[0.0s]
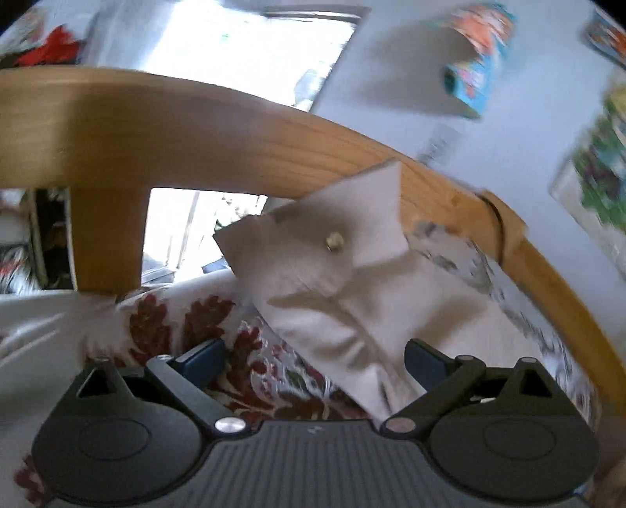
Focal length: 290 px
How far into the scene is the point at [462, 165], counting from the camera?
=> The distance between the lens and the point at [462, 165] is 590 mm.
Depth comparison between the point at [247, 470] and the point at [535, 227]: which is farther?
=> When the point at [247, 470] and the point at [535, 227] are compared by camera distance, the farther is the point at [535, 227].
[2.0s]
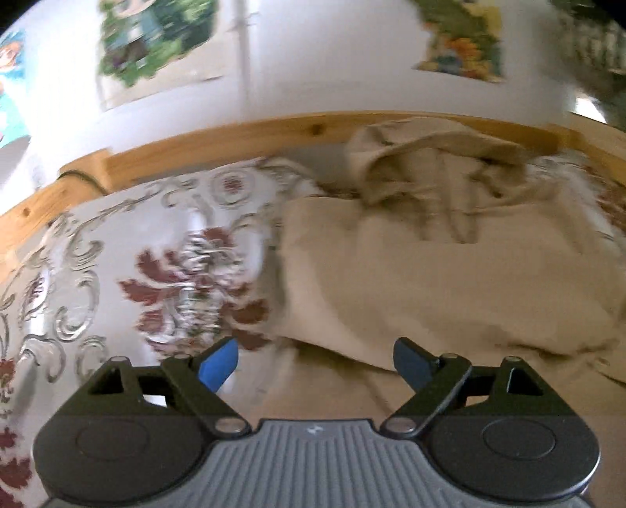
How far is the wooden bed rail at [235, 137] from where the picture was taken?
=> The camera's distance to the wooden bed rail at [235, 137] comes out to 433 mm.
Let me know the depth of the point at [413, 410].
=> Seen from the camera, the point at [413, 410] lies at a depth of 65 mm.
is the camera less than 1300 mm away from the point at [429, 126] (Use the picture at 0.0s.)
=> Yes.
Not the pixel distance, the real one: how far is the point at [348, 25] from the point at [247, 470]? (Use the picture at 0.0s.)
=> A straight line from the point at [348, 25] to the point at [247, 470] would be 1122 mm long.
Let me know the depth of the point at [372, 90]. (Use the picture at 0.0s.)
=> From where the picture was taken, the point at [372, 90] is about 753 mm away.
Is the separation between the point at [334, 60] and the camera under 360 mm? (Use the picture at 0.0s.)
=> No.
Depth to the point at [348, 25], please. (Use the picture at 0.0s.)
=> The point at [348, 25] lies at roughly 725 mm from the camera.
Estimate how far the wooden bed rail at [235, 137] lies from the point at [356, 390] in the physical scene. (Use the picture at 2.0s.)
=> The straight-line distance between the point at [356, 390] and the wooden bed rail at [235, 137] is 416 mm.
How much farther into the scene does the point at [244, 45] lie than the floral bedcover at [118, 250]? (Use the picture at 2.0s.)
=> Subtracting the depth of the floral bedcover at [118, 250] from that of the point at [244, 45] gives 117 mm.
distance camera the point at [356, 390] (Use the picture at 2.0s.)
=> In camera coordinates, the point at [356, 390] has a depth of 255 mm.
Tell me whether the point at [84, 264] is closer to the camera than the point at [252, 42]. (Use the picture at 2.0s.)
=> Yes.
